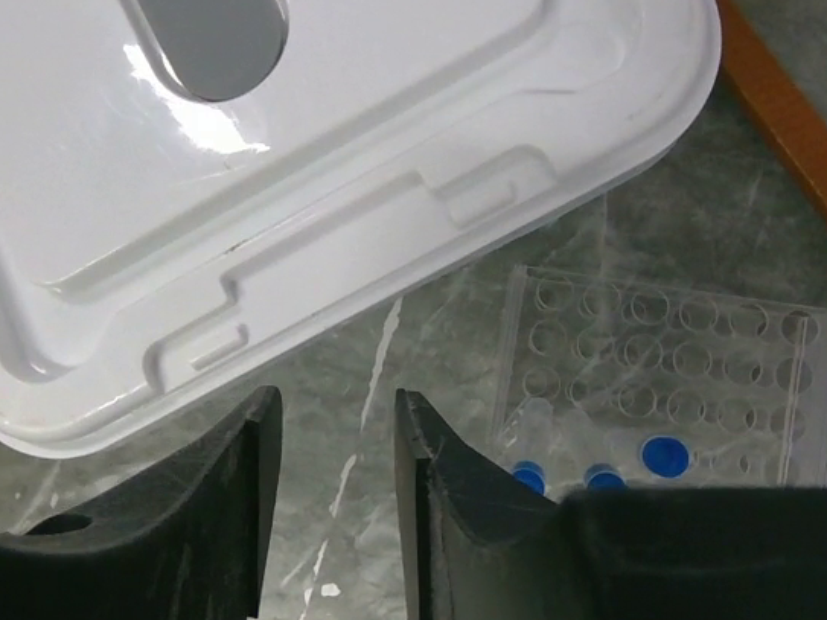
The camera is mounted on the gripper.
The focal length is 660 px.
Quick one: fingertip distance to the vial rack at (x=721, y=360)? Answer in a sentence. Not visible? Then just say "can't see it".
That's about 21.6 centimeters.
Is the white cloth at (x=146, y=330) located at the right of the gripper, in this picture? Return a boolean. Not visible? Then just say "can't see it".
can't see it
